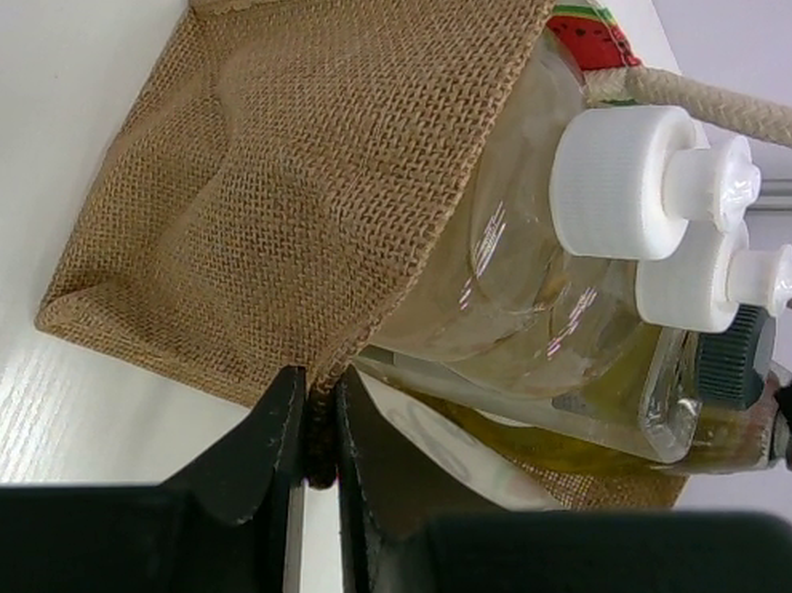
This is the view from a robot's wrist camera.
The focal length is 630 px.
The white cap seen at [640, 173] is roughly 3.8 cm across.
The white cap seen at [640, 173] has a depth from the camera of 11.3 cm.
